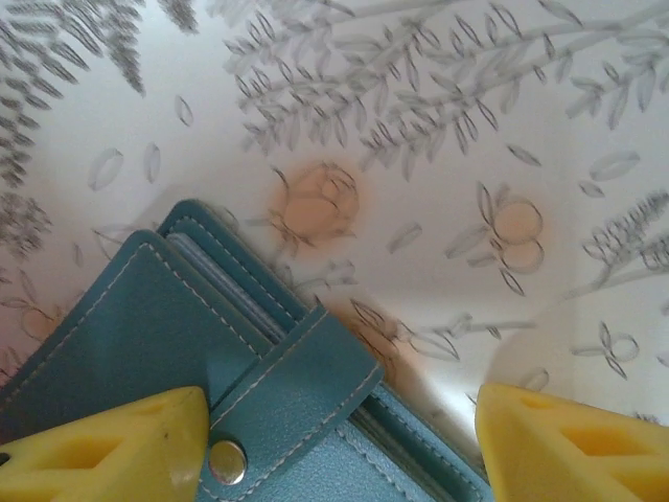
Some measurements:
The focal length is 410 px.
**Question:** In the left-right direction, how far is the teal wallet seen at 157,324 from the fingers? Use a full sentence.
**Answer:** The sideways correction needed to align the end effector with the teal wallet seen at 157,324 is 1.7 in left.

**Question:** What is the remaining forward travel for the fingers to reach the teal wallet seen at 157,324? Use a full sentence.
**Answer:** Along the gripper's pointing direction, the teal wallet seen at 157,324 lies ahead of the fingertips by 0.4 in.

